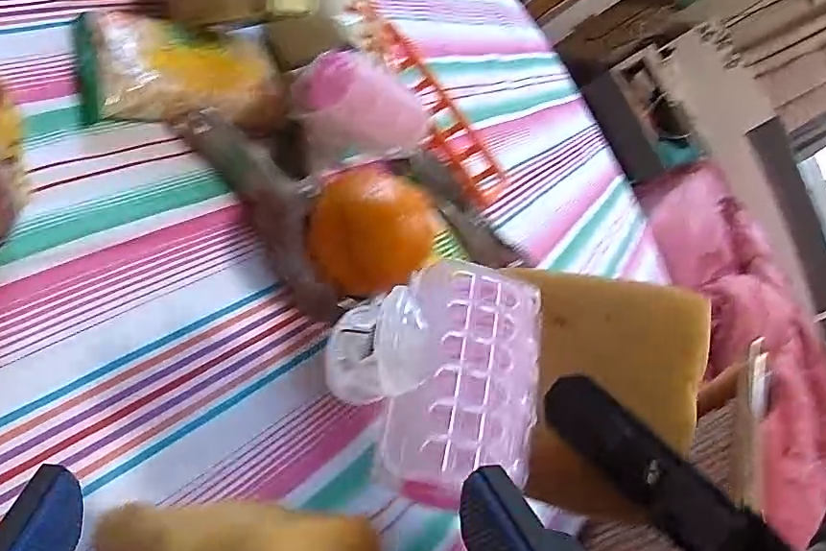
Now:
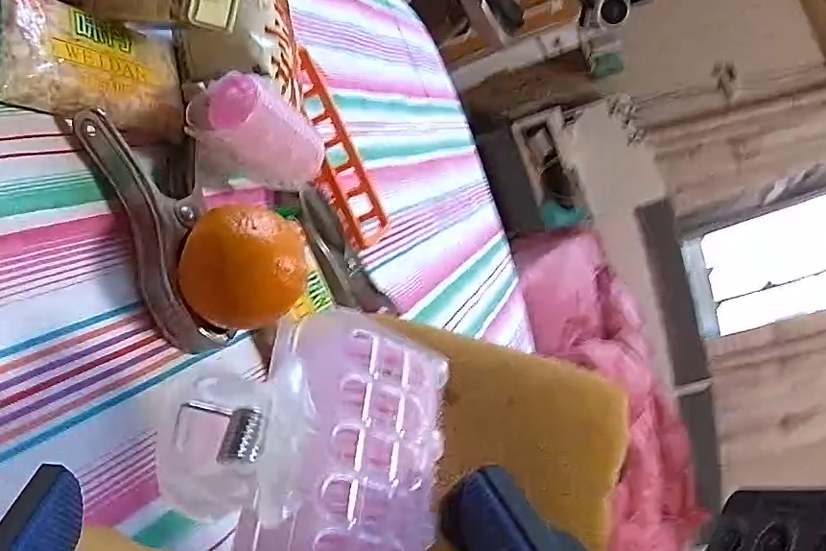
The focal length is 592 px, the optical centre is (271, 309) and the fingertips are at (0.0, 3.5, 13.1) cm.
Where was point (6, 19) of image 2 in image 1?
[98, 41]
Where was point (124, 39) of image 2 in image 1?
[215, 41]
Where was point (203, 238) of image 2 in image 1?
[327, 211]
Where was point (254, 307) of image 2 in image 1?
[386, 271]
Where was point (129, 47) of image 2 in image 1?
[221, 48]
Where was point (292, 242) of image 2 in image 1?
[412, 204]
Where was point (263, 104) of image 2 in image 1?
[360, 77]
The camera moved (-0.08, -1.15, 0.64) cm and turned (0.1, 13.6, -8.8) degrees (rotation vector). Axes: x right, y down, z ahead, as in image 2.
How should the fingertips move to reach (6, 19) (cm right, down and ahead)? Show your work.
Match in image 1: (98, 41)
Lens distortion: too large to triangulate
Estimated depth ≈ 19.4 cm
Right of the camera ≈ -10.4 cm
Down from the camera ≈ -11.3 cm
Offset = (right, down, depth) - fingertips = (-10.4, -11.3, 19.4) - (0.0, 3.5, 13.1) = (-10.4, -14.8, 6.3) cm
Between the fingers? no
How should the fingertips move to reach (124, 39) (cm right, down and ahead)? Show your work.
Match in image 1: (215, 41)
Lens distortion: too large to triangulate
Estimated depth ≈ 24.0 cm
Right of the camera ≈ -6.6 cm
Down from the camera ≈ -12.1 cm
Offset = (right, down, depth) - fingertips = (-6.6, -12.1, 24.0) - (0.0, 3.5, 13.1) = (-6.6, -15.6, 10.9) cm
Between the fingers? no
